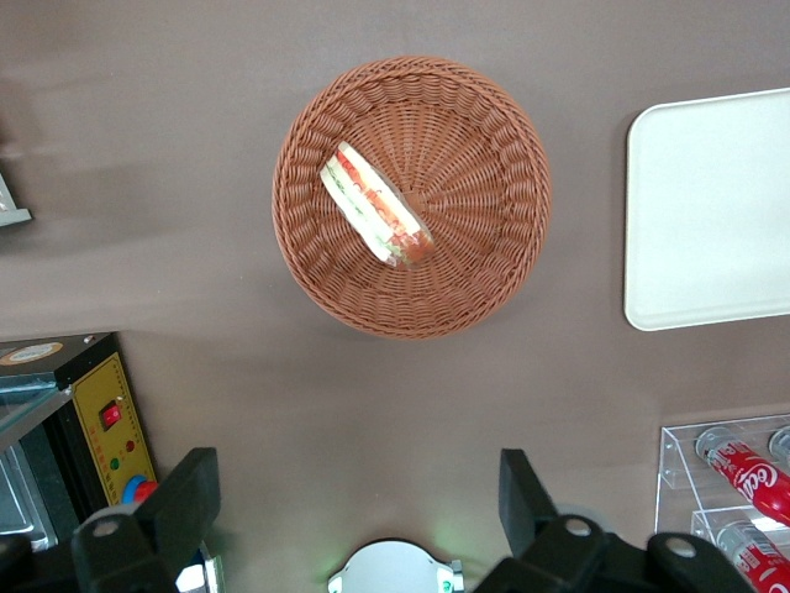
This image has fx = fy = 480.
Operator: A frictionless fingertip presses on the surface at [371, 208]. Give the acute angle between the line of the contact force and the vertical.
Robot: 46°.
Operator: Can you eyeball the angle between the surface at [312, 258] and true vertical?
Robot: 30°.
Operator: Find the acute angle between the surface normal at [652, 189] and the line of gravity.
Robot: 1°.
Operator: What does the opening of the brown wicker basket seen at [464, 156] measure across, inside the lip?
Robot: 27.3 cm.
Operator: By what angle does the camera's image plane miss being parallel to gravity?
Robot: 73°.
